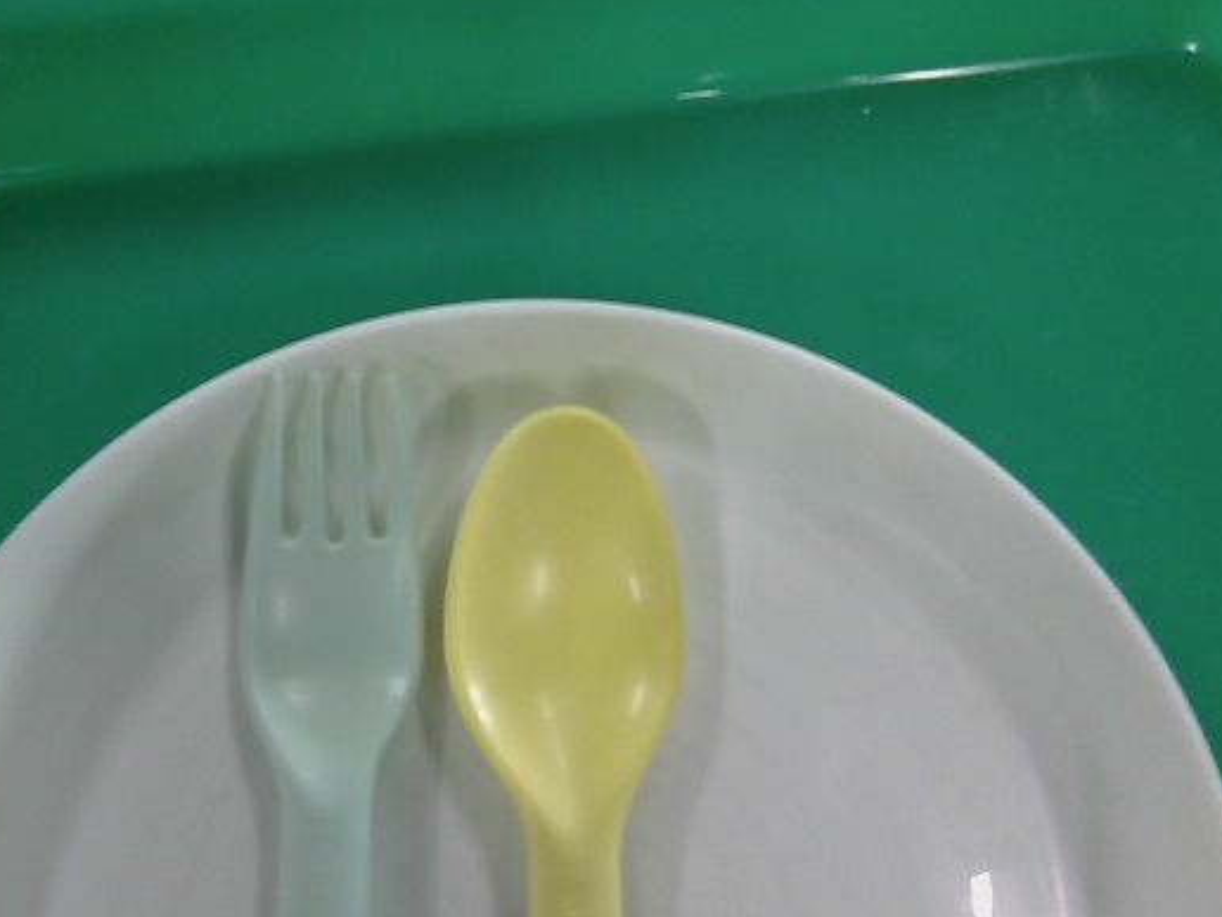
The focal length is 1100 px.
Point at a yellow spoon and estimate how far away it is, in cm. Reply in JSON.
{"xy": [564, 617], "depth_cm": 15.0}
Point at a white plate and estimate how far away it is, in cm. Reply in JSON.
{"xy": [879, 759], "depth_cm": 15.5}
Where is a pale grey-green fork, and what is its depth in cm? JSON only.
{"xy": [327, 643], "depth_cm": 15.2}
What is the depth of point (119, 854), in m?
0.15
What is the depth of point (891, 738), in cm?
15.5
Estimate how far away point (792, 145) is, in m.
0.17
